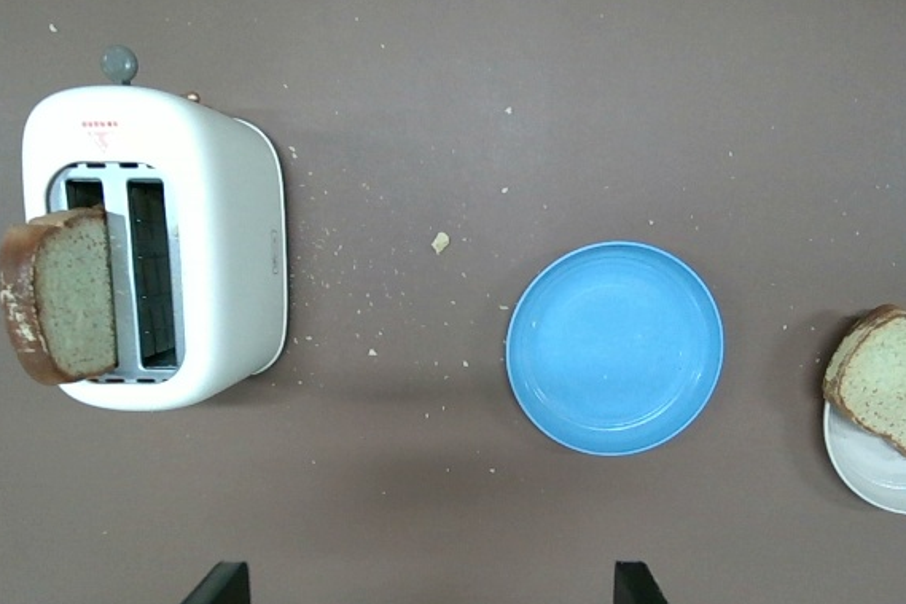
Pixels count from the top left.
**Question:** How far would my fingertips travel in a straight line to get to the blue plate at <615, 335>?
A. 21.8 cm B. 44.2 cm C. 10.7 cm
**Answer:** B

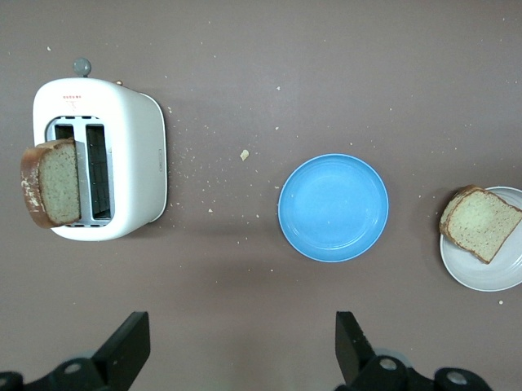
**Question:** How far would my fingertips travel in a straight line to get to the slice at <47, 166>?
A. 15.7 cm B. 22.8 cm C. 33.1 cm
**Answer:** C

